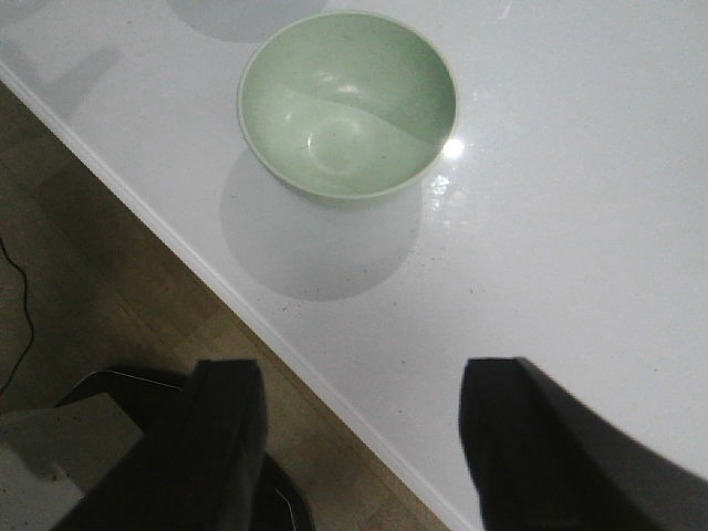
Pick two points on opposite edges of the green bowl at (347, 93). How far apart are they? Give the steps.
Actual span: about 12.9 cm
Edge pixels: (238, 105), (455, 105)
Apparent span = 455 - 238 = 217 px
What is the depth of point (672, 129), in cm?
40.0
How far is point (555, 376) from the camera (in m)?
0.337
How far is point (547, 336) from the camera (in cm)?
34.5
